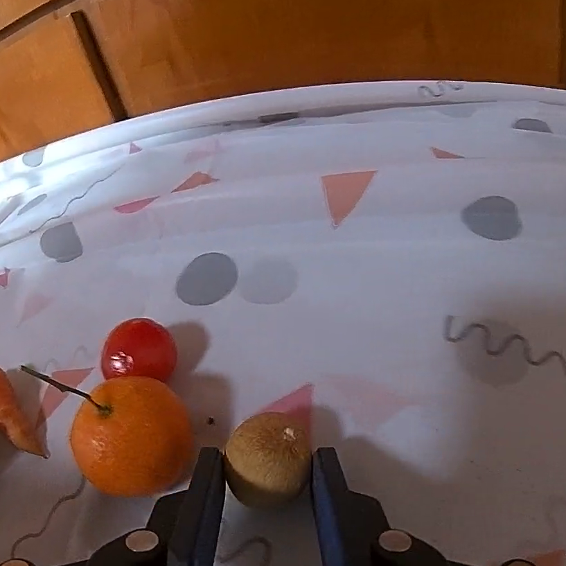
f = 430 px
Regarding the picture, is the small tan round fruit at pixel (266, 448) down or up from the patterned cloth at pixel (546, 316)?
down
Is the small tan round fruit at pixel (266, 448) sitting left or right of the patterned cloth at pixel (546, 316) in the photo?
left
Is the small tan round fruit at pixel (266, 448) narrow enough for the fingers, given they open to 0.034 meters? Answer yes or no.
yes
